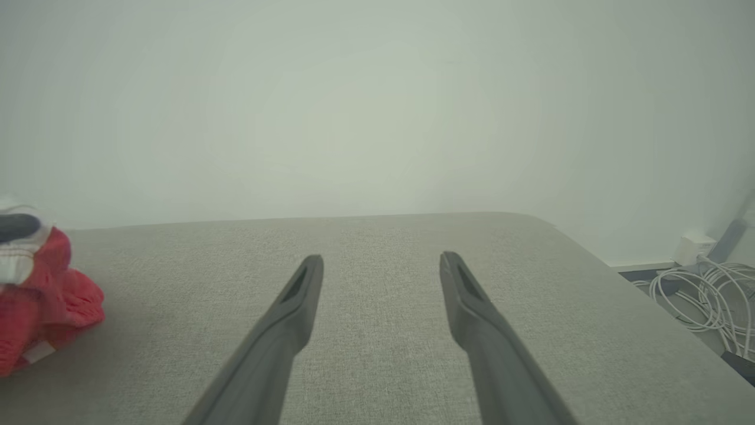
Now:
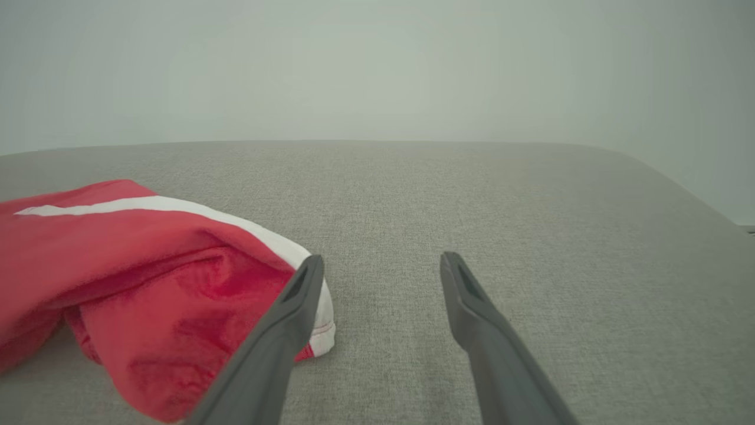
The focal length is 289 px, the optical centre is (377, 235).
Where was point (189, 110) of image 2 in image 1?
[157, 191]
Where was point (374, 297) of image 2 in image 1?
[309, 362]
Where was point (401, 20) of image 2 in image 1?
[346, 118]
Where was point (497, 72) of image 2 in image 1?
[427, 155]
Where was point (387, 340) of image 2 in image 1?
[317, 397]
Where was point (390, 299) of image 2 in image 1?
[322, 363]
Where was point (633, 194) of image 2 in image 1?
[527, 256]
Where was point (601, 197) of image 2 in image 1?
[501, 261]
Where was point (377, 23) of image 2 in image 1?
[326, 121]
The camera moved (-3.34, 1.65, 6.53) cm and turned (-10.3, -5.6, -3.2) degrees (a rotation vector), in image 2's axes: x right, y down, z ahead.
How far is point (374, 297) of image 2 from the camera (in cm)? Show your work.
Same point in image 1: (309, 362)
Lens distortion: small
Corrected for the turn = (309, 362) rotated by (10.3, 5.6, 3.2) degrees = (336, 299)
Parallax in x = 336 - 374 = -38 px
Pixels from centre = 336 - 377 = -41 px
Depth = (focal length · move right - pixels from centre · move ahead) / parallax = (289 · (-3.34) - (-41) · 6.53) / (-38) = (-965.26 - (-267.73)) / (-38) = -697.53 / (-38) = 18.4 cm
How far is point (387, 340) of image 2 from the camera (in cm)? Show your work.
Same point in image 1: (317, 397)
Lens distortion: small
Corrected for the turn = (317, 397) rotated by (10.3, 5.6, 3.2) degrees = (343, 330)
Parallax in x = 343 - 387 = -44 px
Pixels from centre = 343 - 377 = -34 px
Depth = (focal length · move right - pixels from centre · move ahead) / parallax = (289 · (-3.34) - (-34) · 6.53) / (-44) = (-965.26 - (-222.02)) / (-44) = -743.24 / (-44) = 16.9 cm
